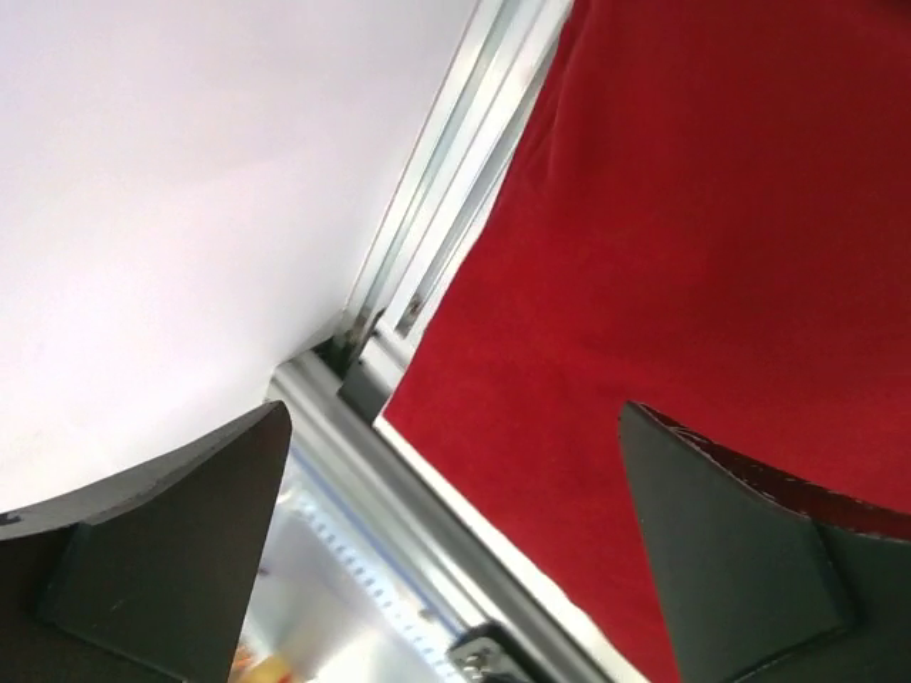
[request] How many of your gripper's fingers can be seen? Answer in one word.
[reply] Two
[request] camera to the aluminium frame rail at pixel (456, 185) distance pls
In mm, please. Digits only.
[reply] 248
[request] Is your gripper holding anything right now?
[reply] No, there is nothing between your gripper's fingers.
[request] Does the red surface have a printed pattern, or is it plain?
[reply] Plain, solid red
